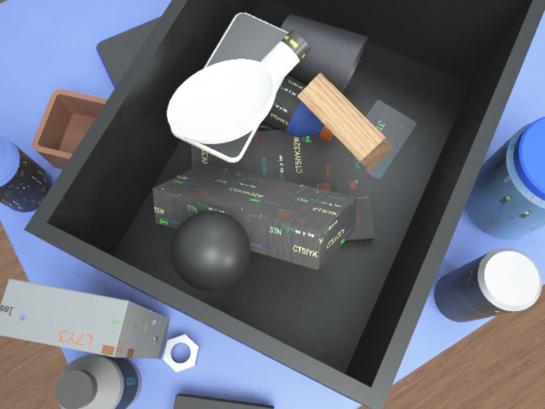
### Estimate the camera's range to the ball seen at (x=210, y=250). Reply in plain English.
I'd say 0.413 meters.

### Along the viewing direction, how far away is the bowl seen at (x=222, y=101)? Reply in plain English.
Approximately 0.504 meters.

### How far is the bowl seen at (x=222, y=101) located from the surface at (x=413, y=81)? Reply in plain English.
Best guess: 0.258 meters.

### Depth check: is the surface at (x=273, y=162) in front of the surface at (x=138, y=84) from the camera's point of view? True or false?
false

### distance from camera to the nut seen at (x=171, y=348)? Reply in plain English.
Approximately 0.536 meters.

